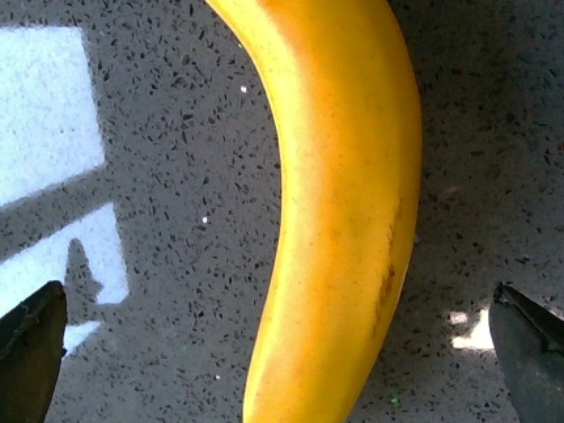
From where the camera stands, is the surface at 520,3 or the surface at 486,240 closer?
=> Of the surface at 520,3 and the surface at 486,240, the lower depth value goes to the surface at 520,3.
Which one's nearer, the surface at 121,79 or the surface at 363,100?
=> Between the surface at 363,100 and the surface at 121,79, the nearer to the camera turns out to be the surface at 363,100.
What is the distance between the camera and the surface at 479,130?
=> The photo places the surface at 479,130 at a depth of 15.9 centimeters.
